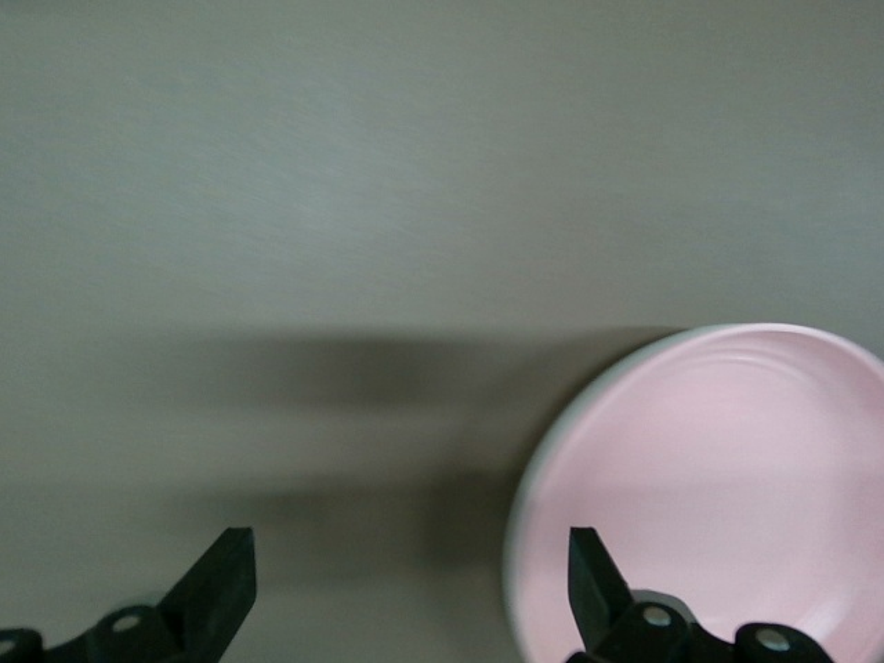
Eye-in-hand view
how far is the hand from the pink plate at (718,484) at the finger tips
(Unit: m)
0.159
